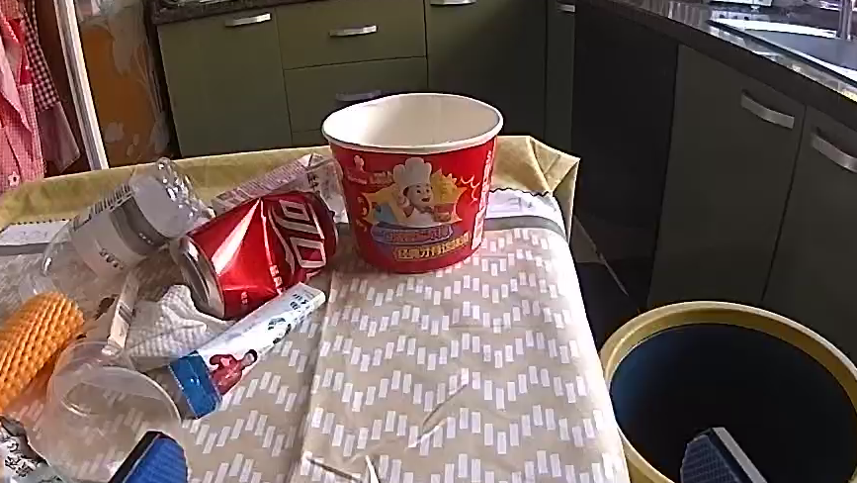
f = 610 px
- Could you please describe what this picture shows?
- A cloth-covered kitchen table holds a red paper tub, a drink can, a clear bottle and other used packaging, with an open bin beside it and two gripper tips at the bottom edge.
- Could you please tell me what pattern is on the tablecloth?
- White zigzags made of small rectangles
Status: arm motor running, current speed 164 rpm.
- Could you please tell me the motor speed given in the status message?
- 164 rpm
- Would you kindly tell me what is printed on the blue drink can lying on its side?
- The drink can is actually red, and it has large white lettering on it.
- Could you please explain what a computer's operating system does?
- It manages the computer's hardware and lets other programs run on it.
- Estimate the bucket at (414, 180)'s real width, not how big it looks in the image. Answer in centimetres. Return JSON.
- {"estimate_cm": 11.4}
